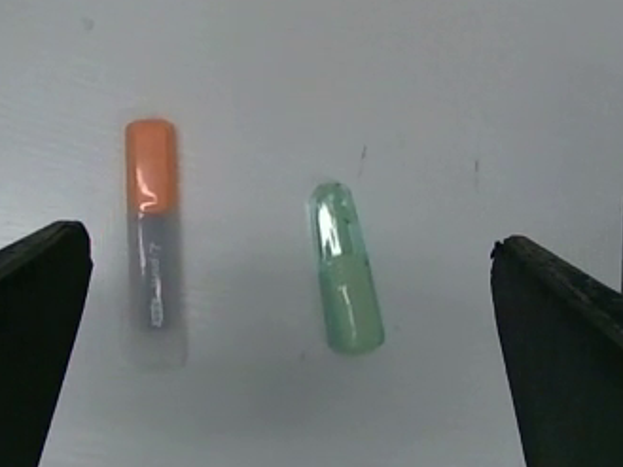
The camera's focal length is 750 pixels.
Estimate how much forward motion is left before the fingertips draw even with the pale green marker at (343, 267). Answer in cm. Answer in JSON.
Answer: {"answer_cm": 11.0}
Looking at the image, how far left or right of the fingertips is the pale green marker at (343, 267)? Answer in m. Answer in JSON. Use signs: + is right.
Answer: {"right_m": 0.019}
